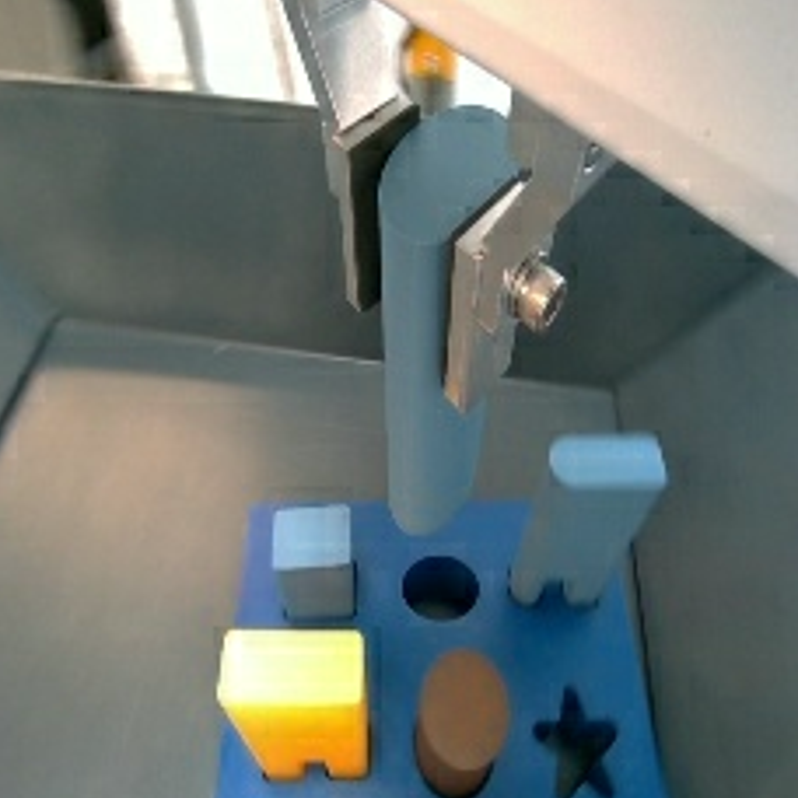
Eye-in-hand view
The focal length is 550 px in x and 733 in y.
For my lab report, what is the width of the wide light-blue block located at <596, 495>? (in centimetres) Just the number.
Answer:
5.2
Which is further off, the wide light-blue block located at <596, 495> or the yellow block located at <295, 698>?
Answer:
wide light-blue block
